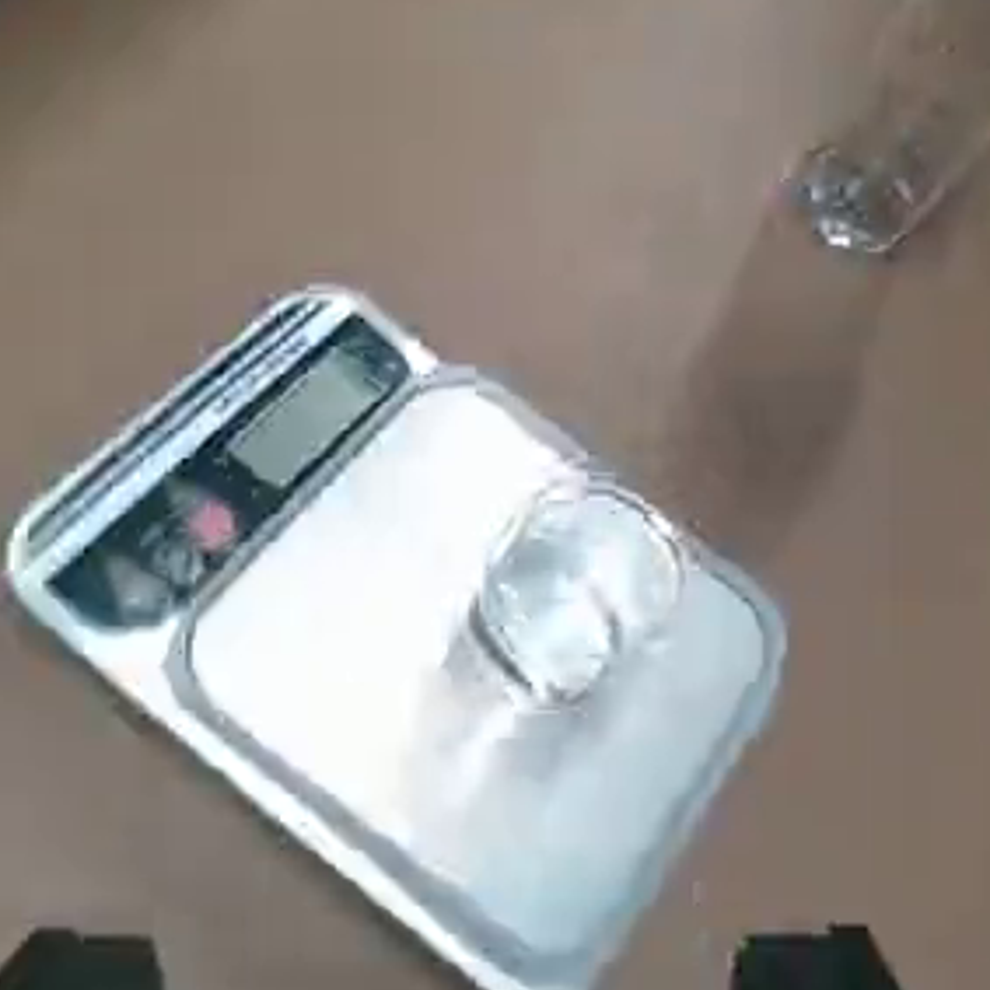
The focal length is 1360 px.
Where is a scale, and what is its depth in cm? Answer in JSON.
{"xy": [400, 690], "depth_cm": 38.4}
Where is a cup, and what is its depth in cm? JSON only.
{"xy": [564, 592], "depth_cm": 41.4}
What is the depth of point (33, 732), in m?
0.367
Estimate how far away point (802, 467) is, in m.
0.504
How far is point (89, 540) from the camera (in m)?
0.380
